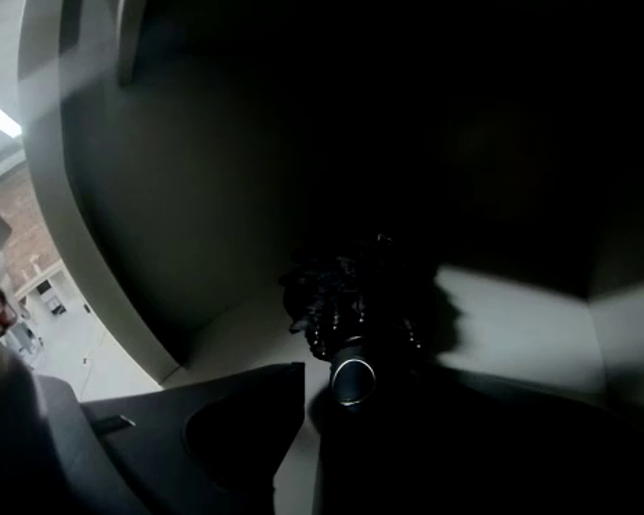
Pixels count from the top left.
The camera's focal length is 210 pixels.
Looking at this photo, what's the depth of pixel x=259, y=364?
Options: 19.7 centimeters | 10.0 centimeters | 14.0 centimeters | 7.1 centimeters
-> 14.0 centimeters
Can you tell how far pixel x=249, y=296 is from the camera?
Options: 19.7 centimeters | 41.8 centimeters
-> 19.7 centimeters
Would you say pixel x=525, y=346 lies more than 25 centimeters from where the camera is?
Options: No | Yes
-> No
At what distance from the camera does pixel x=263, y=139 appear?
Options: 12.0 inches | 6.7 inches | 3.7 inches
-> 6.7 inches
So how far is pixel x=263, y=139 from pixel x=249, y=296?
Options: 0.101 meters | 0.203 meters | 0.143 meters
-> 0.143 meters
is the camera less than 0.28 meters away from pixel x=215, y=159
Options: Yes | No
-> Yes
